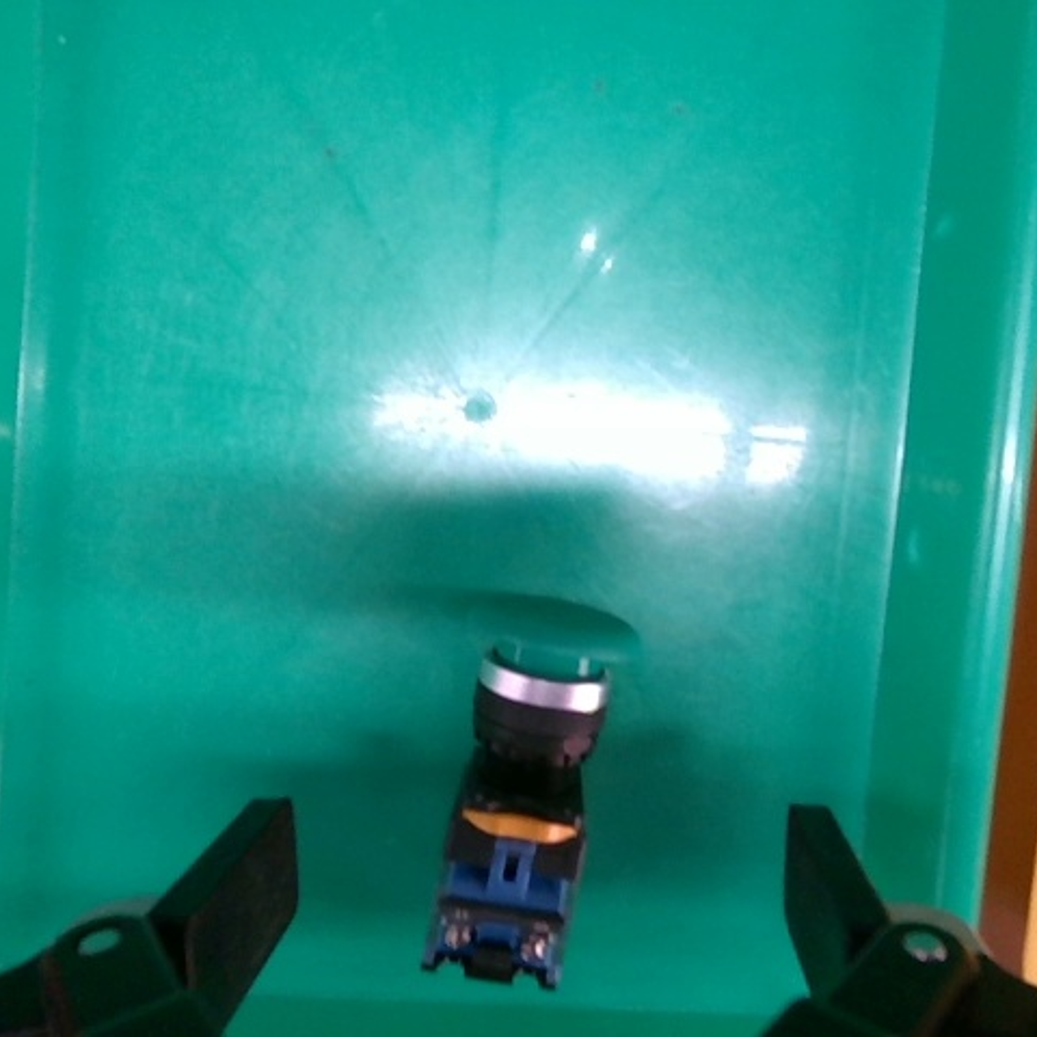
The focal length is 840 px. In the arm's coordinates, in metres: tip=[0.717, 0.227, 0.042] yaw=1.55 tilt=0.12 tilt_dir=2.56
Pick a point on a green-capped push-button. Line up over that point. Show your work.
Green-capped push-button: pixel (530, 811)
Spot straight below the gripper: (548, 803)
Error right in the image ~ -0.004 m
Error up in the image ~ -0.001 m
Image right, in the arm's axes = (cos(yaw), sin(yaw)) = (cos(1.55), sin(1.55)) = (0.021, 1.000)
Image up, in the arm's axes = (-sin(yaw), cos(yaw)) = (-1.000, 0.021)
Move = error right * image right + error up * image up = -0.004 * (0.021, 1.000) + (-0.001) * (-1.000, 0.021) = (0.001, -0.004) m
Target = tip + move = (0.717, 0.227) + (0.001, -0.004) = (0.718, 0.223) m
Length of the move = sqrt(0.001**2 + (-0.004)**2) = 0.004 m
Lined up to begin with (within 0.02 m)? 0.004 < 0.02, so yes
